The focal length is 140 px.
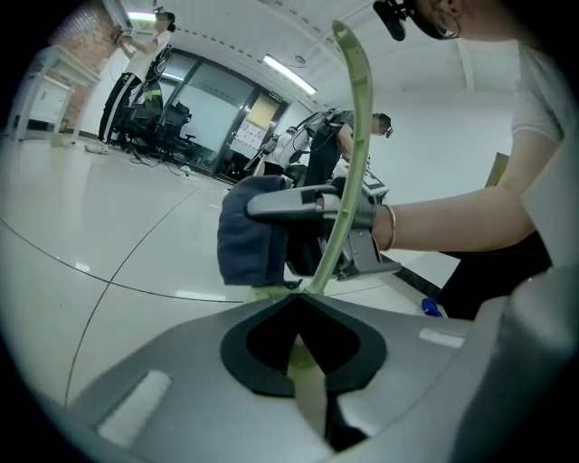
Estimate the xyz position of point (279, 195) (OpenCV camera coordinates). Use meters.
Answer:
(-0.015, -0.036, 0.146)

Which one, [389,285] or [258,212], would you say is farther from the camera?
[389,285]

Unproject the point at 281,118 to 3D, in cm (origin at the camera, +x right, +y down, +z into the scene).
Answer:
(-27.9, -277.9, 286.7)

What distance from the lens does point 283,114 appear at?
2886 millimetres

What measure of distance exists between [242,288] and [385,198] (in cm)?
174.6

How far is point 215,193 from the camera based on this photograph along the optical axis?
1067mm

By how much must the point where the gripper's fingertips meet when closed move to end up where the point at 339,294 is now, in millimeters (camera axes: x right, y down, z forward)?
(141, 156, 287)

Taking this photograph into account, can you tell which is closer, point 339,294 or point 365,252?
point 365,252

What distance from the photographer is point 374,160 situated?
5.345 feet

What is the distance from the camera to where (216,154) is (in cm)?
269.0

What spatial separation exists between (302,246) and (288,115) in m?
3.932

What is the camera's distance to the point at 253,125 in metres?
2.788

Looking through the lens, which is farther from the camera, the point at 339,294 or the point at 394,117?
the point at 394,117

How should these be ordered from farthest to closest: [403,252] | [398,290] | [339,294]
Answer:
[403,252]
[398,290]
[339,294]

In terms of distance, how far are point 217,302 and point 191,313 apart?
4.8 cm

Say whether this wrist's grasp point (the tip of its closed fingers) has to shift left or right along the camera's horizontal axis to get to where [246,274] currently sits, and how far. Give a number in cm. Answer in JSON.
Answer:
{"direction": "left", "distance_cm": 5.8}

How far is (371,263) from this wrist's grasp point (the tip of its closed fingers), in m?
0.081

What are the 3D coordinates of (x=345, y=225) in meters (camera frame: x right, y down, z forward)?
(0.047, -0.003, 0.118)

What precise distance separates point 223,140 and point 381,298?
3754mm

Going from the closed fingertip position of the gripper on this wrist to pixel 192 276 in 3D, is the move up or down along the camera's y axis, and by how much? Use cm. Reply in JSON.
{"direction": "down", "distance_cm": 3.6}

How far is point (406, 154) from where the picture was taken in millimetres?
1267

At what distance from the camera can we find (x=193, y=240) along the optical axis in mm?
322

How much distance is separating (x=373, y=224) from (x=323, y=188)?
7.2cm

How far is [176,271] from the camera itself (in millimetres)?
200

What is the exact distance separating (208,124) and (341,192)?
3740mm

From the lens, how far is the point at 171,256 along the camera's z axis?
8.85 inches

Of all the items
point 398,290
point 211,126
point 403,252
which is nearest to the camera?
point 398,290
